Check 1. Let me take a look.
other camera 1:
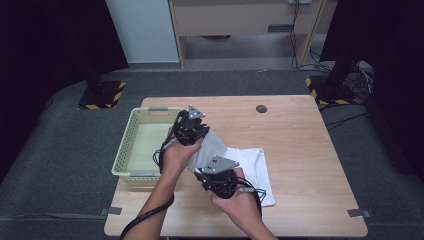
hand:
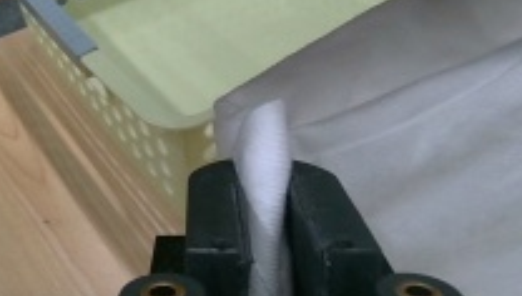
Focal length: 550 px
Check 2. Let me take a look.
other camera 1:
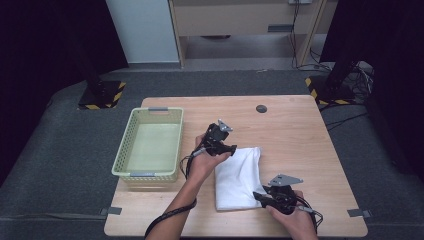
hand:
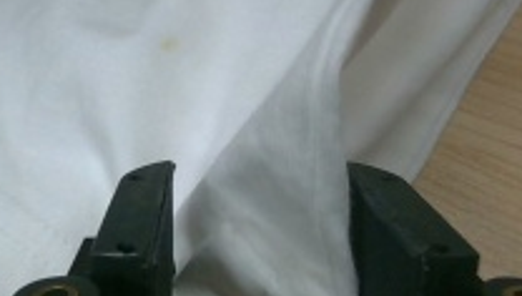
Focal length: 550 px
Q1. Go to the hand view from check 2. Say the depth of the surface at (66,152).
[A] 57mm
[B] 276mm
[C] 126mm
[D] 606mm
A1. C

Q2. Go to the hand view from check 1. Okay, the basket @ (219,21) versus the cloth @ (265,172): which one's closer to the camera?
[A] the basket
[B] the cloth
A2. B

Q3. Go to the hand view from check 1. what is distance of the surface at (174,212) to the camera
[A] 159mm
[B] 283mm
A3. B

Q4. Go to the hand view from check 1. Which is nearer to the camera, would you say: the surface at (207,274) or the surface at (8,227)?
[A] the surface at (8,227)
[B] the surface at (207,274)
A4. B

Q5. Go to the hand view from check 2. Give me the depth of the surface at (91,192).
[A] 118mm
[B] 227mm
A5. A

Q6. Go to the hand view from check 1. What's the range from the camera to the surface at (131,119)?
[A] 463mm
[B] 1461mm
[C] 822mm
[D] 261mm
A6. D

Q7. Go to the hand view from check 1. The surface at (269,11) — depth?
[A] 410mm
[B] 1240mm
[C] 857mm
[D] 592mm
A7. A

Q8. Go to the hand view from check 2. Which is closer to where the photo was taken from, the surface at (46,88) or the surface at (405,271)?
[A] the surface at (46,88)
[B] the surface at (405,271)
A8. B

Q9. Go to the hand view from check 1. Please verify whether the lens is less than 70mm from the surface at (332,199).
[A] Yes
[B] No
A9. B

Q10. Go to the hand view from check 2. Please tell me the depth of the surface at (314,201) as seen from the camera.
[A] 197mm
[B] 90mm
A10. B

